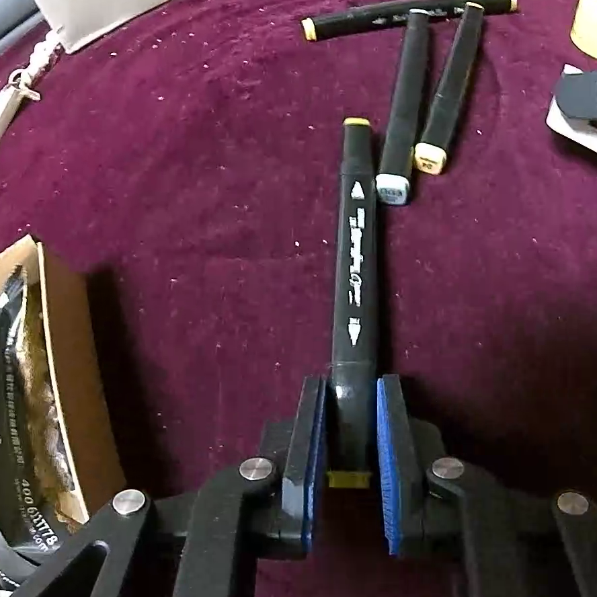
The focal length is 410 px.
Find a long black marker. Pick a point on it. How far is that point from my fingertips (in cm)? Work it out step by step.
Where the fingertips would meet: at (345, 393), depth ≈ 13.1 cm
Long black marker: at (353, 370), depth ≈ 12.1 cm
Forward = object depth - fingertip depth = 12.1 - 13.1 = -1.0 cm
Right of the fingertips ≈ 0.2 cm
Down from the fingertips ≈ -1.0 cm
Total distance = sqrt(forward^2 + right^2 + down^2) = sqrt((-1.0)^2 + 0.2^2 + (-1.0)^2) = 1.4 cm
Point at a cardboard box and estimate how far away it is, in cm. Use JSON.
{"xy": [77, 406], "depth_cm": 11.0}
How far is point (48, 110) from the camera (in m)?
0.235
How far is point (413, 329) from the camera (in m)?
0.135
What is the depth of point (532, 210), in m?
0.150
